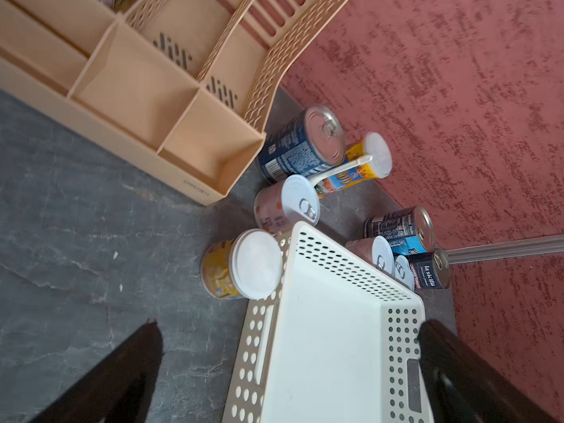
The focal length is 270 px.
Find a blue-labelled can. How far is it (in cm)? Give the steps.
Location: (304, 149)
Opposite edges: (291, 120), (310, 175)
Size in pixels = √((310 - 291)² + (175 - 120)²) = 58 px
Actual size ≈ 7.6 cm
Distance = focal length × actual size / size in pixels = 270 × 7.6 / 58 = 35.4 cm
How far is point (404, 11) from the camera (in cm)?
40.8
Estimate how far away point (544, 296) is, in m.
0.72
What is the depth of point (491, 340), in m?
0.75
